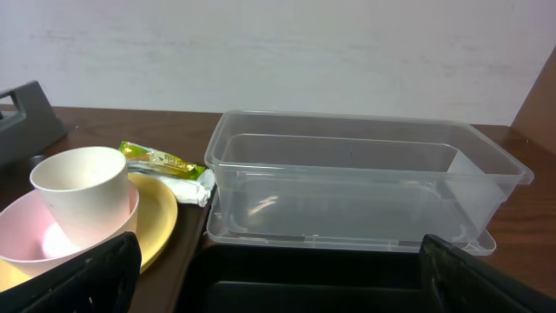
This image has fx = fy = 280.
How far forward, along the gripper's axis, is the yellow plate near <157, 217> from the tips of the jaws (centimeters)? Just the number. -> 18.3
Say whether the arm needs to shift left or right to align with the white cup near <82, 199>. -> left
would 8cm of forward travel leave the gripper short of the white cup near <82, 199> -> yep
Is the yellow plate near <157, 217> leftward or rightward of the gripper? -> left
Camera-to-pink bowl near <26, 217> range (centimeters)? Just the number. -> 27.2
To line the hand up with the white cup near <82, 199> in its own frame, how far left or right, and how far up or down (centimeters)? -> left 16.4, down 6.1
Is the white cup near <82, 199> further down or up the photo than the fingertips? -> up
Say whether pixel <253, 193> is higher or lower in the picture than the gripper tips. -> higher
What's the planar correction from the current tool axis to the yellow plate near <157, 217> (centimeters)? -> left 13.2, down 12.2
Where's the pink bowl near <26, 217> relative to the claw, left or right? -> left
